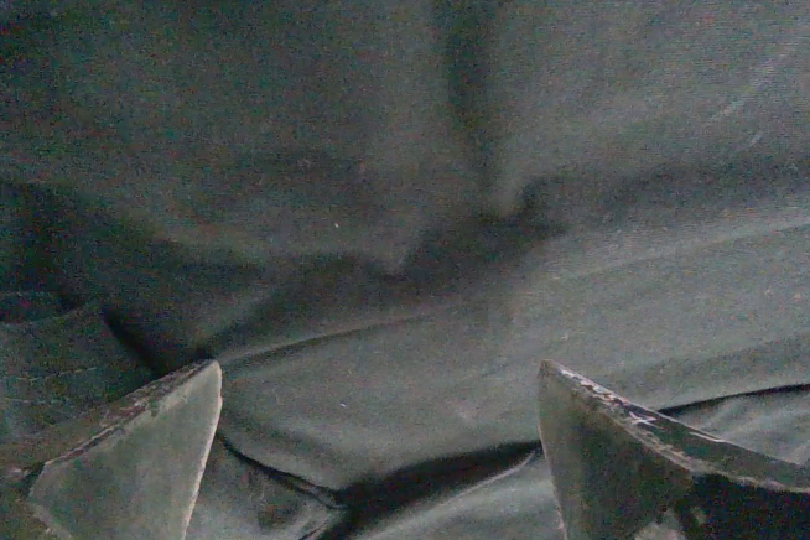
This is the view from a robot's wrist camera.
Along the direction of approach, how far does the black cloth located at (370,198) lie ahead of the tips?
approximately 2.4 centimetres
aim check on the black cloth, tolerance 1.8 centimetres
Yes or no?
no
